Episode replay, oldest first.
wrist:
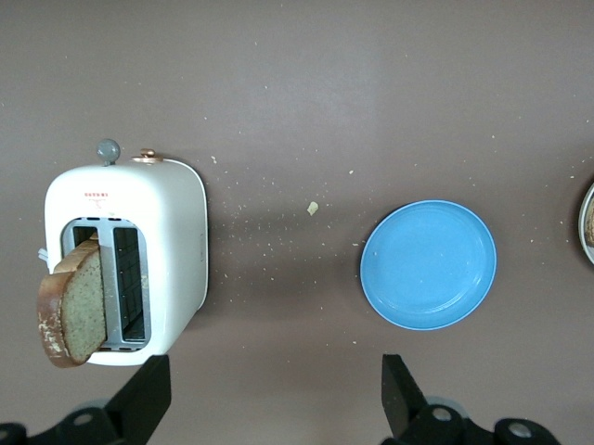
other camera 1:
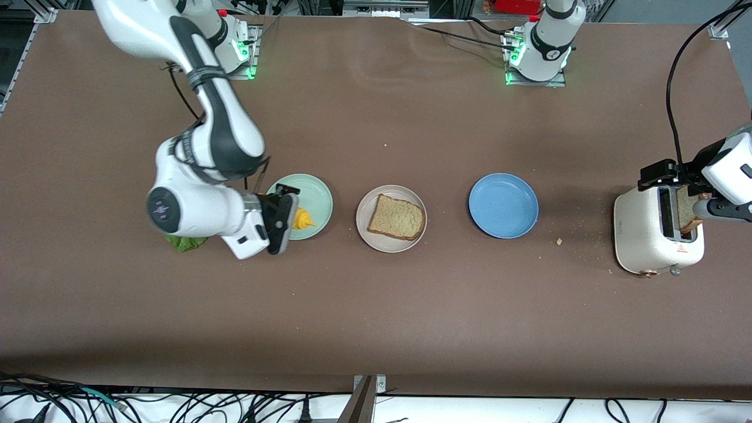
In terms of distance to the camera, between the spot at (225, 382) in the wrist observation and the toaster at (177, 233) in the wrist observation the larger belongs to the spot at (225, 382) in the wrist observation.
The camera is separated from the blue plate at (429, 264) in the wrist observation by 0.539m.
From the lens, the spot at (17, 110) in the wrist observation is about 0.493m away.
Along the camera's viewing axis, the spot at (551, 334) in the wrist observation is 0.569m out.
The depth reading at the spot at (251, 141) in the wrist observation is 0.504m.
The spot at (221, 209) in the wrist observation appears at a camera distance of 0.524m.
